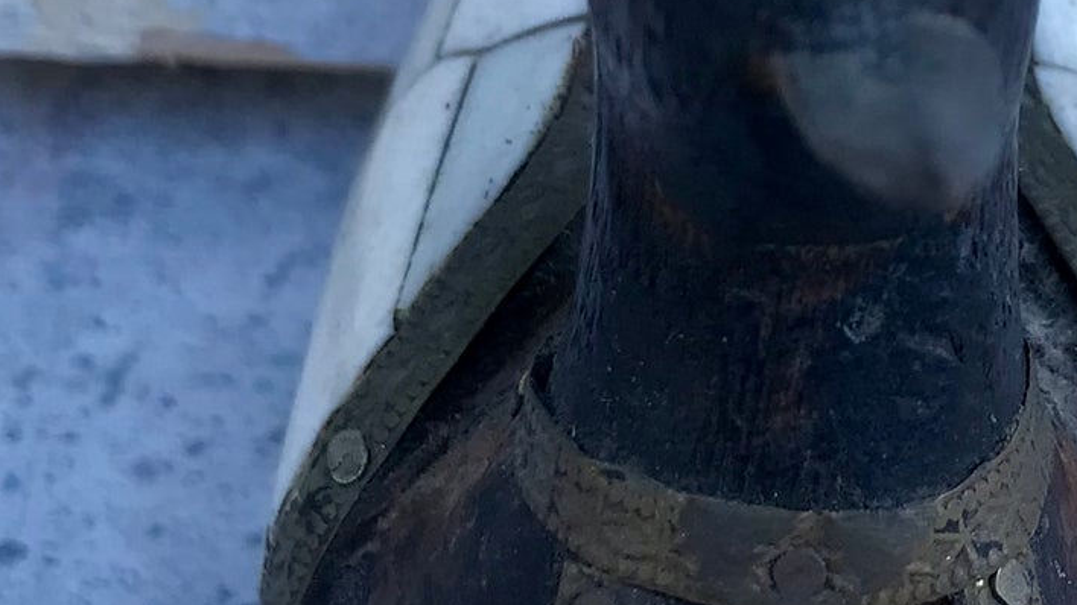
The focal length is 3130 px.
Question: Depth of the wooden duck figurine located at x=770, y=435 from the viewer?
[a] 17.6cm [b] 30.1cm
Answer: a

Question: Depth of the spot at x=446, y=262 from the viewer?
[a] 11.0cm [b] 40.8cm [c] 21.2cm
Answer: c

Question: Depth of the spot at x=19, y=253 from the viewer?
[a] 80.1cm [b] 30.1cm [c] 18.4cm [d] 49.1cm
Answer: b

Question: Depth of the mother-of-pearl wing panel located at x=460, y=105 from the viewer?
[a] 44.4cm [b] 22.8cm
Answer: b

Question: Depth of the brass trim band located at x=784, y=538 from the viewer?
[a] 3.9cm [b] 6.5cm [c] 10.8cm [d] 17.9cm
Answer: d

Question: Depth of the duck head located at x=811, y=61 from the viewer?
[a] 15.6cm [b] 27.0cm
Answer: a

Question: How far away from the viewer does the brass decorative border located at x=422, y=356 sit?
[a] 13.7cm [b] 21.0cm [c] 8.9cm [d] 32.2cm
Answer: b

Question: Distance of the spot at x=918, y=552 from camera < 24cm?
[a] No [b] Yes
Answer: b

